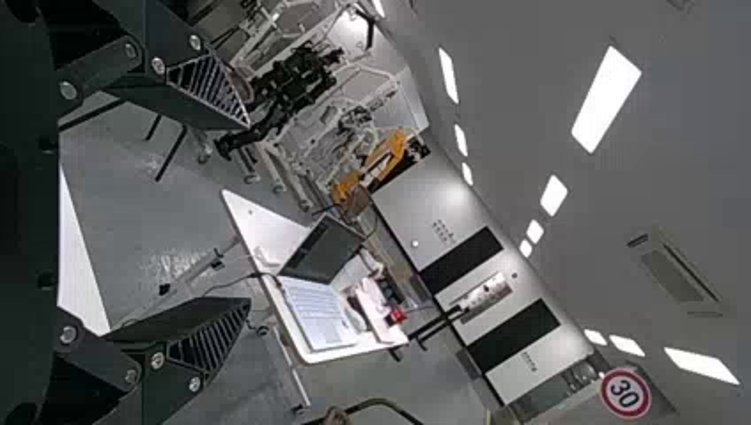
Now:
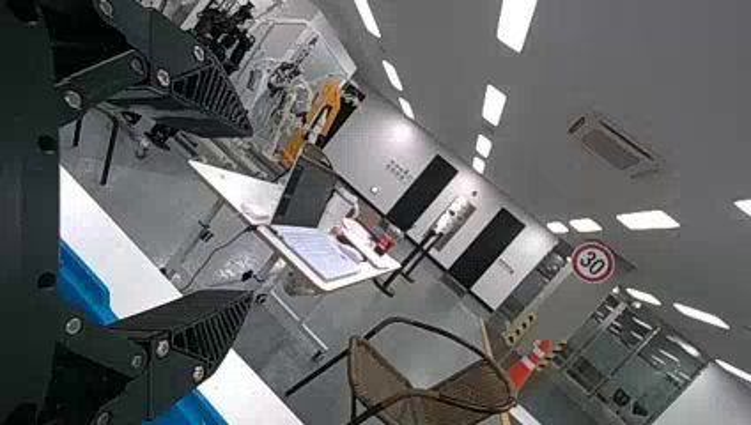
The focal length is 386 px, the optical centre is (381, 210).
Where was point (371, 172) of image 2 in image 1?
[415, 226]
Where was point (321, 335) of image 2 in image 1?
[307, 390]
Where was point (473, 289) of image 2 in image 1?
[488, 375]
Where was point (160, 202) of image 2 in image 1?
[202, 209]
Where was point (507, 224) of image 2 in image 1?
[541, 316]
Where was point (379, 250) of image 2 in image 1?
[390, 320]
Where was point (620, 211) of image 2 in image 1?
[670, 344]
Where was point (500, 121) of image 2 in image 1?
[557, 212]
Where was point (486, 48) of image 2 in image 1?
[557, 141]
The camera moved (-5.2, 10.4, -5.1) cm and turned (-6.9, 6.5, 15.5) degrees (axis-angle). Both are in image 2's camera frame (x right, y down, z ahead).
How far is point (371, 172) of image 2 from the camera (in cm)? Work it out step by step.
Same point in image 1: (415, 226)
Lens distortion: small
With the camera's turn undone = (415, 226) rotated by (6.9, -6.5, -15.5) degrees = (368, 176)
Disparity in y = 176 - 172 = 4 px, too small to triangulate
Estimated depth ~ 904.2 cm
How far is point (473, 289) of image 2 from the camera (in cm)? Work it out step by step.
Same point in image 1: (488, 375)
Lens distortion: small
With the camera's turn undone = (488, 375) rotated by (6.9, -6.5, -15.5) degrees = (471, 293)
Disparity in y = 293 - 289 = 4 px, too small to triangulate
Estimated depth ~ 913.9 cm
